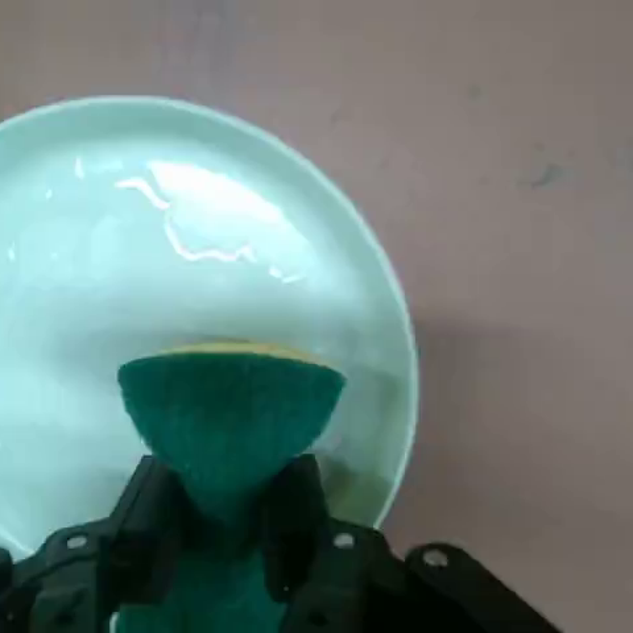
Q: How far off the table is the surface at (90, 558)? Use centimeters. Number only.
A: 8.7
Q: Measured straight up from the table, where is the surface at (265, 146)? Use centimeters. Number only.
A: 1.7
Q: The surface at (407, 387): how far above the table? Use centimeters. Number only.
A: 1.9
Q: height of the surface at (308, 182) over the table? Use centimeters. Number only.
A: 1.6
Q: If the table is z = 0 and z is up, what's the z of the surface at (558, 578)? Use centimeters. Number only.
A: 0.0
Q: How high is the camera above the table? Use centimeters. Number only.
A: 17.6
